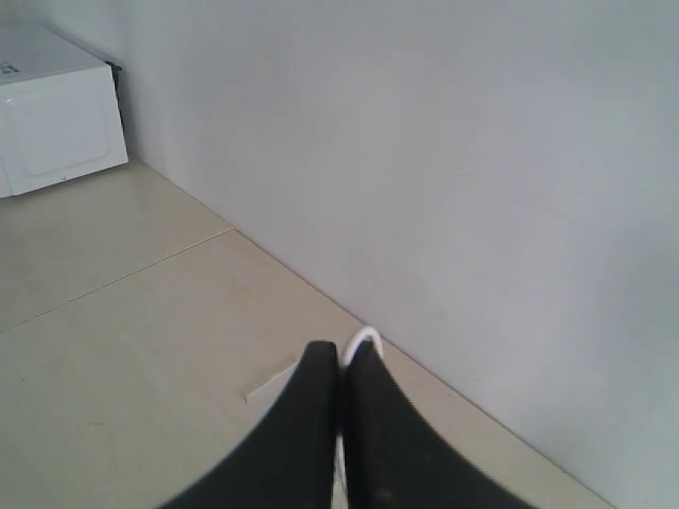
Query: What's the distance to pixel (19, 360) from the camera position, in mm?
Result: 832 millimetres
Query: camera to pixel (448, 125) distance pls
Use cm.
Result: 64.3 centimetres
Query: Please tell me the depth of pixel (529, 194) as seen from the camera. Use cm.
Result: 59.9 centimetres
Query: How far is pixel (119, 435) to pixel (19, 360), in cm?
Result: 23.3 centimetres
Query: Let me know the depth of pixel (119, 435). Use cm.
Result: 73.7 centimetres
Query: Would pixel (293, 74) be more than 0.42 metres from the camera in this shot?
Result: yes
